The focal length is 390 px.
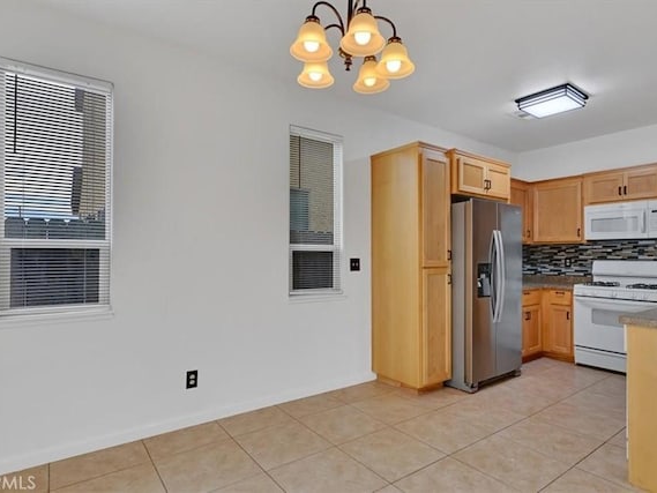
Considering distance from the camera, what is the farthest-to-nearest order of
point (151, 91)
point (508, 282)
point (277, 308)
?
point (508, 282)
point (277, 308)
point (151, 91)

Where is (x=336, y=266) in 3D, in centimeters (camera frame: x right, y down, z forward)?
(7, 18, 357)

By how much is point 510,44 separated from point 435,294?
1963mm

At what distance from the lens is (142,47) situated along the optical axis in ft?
8.45

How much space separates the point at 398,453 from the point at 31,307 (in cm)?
231

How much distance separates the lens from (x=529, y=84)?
3.25 m

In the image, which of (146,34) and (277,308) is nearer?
(146,34)

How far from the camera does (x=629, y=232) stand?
4104mm

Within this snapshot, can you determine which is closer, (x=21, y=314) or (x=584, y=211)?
(x=21, y=314)

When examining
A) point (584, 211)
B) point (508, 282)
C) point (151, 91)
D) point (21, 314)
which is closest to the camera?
point (21, 314)

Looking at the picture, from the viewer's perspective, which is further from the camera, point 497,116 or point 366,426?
point 497,116

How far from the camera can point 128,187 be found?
2.51 m

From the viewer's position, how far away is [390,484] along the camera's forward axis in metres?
2.03

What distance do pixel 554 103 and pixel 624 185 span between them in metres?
1.53

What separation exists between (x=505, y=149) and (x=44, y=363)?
5373mm

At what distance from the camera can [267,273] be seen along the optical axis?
10.1ft

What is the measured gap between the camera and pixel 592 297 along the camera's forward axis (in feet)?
13.4

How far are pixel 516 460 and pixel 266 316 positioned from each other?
1.90m

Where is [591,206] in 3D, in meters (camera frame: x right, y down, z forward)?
(2.97, -0.46, 4.43)

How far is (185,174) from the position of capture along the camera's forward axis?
2714 millimetres

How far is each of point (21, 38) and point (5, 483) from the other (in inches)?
94.8

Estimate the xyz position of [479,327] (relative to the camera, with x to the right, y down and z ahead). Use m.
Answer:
(1.34, 0.72, 3.48)

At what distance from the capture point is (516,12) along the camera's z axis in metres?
2.30
